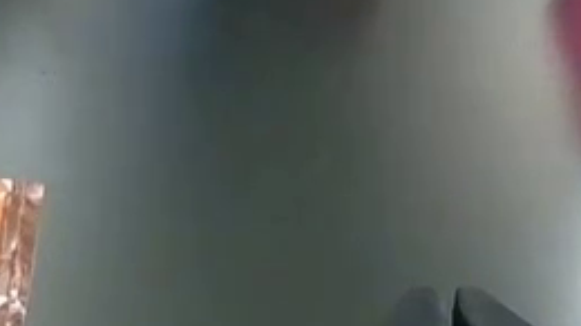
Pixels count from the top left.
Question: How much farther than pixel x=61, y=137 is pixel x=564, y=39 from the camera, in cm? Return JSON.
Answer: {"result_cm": 17.3}

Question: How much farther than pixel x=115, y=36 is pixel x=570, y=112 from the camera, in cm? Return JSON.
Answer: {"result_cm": 8.8}

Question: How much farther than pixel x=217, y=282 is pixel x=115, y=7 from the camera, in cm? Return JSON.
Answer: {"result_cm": 6.4}

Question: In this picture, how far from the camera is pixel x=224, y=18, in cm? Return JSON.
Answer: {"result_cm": 36.9}

